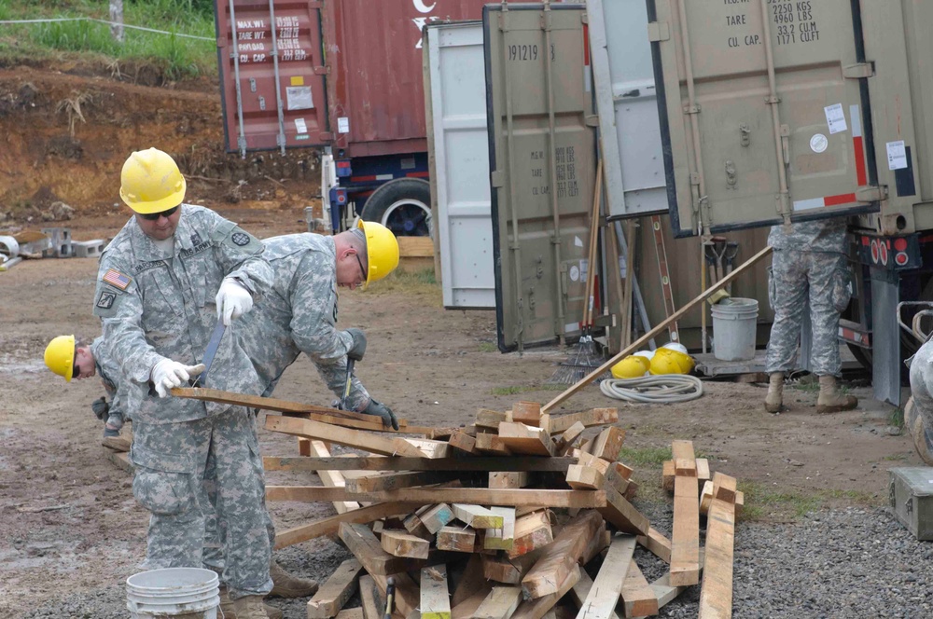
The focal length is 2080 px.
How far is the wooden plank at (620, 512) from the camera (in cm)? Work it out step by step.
Opposite edges: (603, 489), (648, 531)
Physical span ~ 27.9 cm
Apparent span = sqrt((648 - 603)**2 + (531 - 489)**2) = 62 px
Depth = focal length * physical span / apparent span = 2080 * 27.9 / 62 = 936.0 cm
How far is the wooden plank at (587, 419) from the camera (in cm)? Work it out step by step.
Opposite edges: (550, 426), (618, 413)
Physical span ~ 36.8 cm
Apparent span = sqrt((618 - 550)**2 + (426 - 413)**2) = 69 px
Depth = focal length * physical span / apparent span = 2080 * 36.8 / 69 = 1109.3 cm
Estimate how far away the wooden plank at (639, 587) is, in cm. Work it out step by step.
Opposite edges: (632, 559), (644, 617)
Physical span ~ 24.2 cm
Apparent span = sqrt((644 - 632)**2 + (617 - 559)**2) = 59 px
Depth = focal length * physical span / apparent span = 2080 * 24.2 / 59 = 853.2 cm
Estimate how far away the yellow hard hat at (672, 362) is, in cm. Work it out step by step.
Opposite edges: (650, 362), (694, 362)
Physical span ~ 36.9 cm
Apparent span = 694 - 650 = 44 px
Depth = focal length * physical span / apparent span = 2080 * 36.9 / 44 = 1744.4 cm
